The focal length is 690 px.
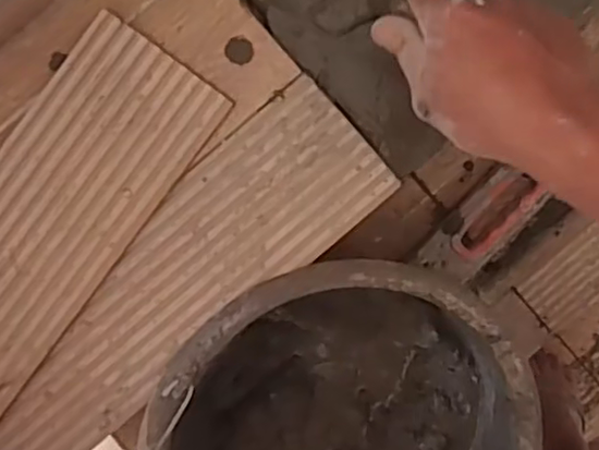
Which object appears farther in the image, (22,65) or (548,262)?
(548,262)

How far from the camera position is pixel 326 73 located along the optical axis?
0.464 m

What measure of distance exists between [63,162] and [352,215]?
190 millimetres

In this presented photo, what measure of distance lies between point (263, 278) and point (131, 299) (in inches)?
3.54

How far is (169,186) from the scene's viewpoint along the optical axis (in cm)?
47.7

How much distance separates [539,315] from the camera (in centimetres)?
69.4

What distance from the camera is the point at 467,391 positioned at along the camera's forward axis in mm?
572

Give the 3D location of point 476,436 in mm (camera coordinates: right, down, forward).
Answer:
(148, 174, 568)

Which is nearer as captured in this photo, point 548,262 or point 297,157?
point 297,157

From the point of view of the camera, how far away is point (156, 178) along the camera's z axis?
475mm

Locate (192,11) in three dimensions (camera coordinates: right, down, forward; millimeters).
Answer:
(-68, -140, 458)

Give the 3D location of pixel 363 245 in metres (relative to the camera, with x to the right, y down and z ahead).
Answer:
(0.067, 0.020, 0.700)

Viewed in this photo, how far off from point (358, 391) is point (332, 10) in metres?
0.332

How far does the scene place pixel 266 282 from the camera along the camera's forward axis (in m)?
0.475

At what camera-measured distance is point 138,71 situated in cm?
46.2

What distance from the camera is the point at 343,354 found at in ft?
2.017

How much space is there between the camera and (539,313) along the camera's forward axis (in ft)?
2.275

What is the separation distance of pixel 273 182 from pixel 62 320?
0.547 ft

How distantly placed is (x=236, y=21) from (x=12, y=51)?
0.146 metres

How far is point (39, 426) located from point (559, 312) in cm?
47.5
